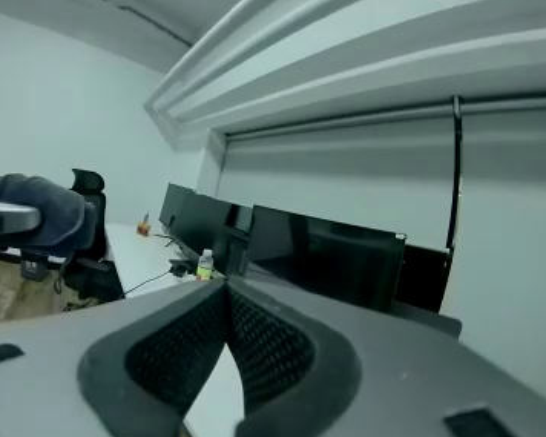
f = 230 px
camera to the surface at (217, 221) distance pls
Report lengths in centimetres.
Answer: 116.9
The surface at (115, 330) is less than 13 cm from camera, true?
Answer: yes
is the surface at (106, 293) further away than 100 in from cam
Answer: no
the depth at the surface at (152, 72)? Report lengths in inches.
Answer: 82.7
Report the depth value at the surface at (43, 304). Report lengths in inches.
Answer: 50.7
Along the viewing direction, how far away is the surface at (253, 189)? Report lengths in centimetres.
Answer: 169.6
